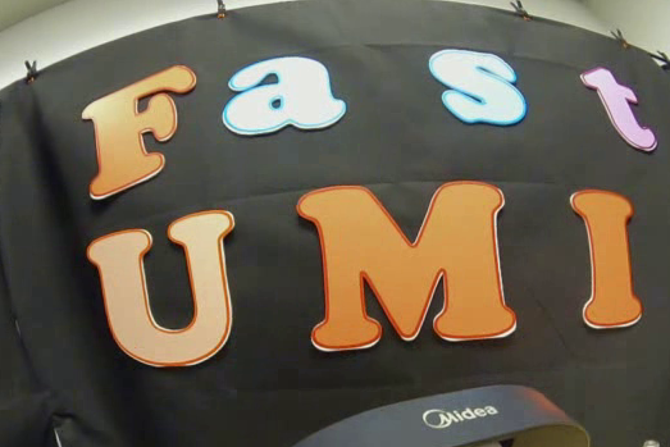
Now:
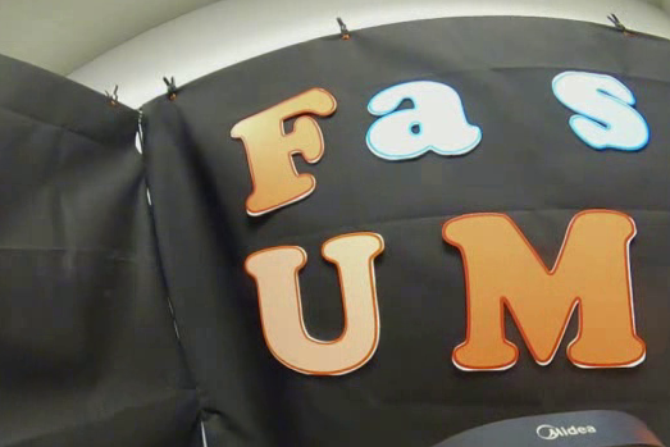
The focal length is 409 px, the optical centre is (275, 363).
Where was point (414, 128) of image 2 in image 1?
[275, 103]
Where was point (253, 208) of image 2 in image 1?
[96, 191]
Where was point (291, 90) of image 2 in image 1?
[152, 69]
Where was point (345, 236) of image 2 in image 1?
[193, 215]
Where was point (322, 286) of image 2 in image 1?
[169, 270]
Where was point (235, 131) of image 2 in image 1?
[86, 112]
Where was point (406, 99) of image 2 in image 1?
[271, 74]
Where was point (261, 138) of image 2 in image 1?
[113, 118]
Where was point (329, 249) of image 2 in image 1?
[176, 230]
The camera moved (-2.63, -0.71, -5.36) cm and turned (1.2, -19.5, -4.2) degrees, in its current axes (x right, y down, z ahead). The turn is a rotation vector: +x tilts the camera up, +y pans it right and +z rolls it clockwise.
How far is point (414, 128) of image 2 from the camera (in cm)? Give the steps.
Same point in image 1: (275, 103)
Lens distortion: too large to triangulate
Depth by eye ~ 62.6 cm
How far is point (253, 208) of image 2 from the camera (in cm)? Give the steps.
Same point in image 1: (96, 191)
Lens distortion: too large to triangulate
Depth by eye ~ 83.6 cm
